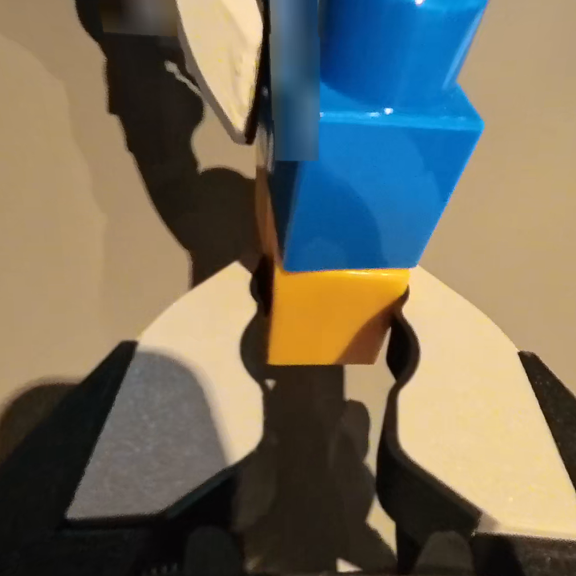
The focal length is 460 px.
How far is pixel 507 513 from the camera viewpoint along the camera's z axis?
59 mm

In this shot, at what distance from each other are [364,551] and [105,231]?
0.155 meters

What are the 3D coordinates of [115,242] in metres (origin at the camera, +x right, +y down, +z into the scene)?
(-0.066, -0.018, 0.189)

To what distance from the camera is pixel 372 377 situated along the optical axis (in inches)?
7.43

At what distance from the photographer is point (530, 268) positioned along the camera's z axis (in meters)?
0.234

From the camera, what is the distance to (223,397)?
0.262ft

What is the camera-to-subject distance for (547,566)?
5.3 centimetres

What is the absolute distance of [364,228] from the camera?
9.0cm

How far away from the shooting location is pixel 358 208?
8.6cm

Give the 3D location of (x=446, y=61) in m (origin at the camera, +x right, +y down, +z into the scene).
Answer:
(0.025, -0.035, 0.069)

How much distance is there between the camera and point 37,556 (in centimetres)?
6.0

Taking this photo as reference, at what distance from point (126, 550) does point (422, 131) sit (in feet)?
0.241

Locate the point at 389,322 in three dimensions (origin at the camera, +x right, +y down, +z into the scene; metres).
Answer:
(0.026, 0.009, 0.113)

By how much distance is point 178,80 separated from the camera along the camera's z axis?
0.758 feet
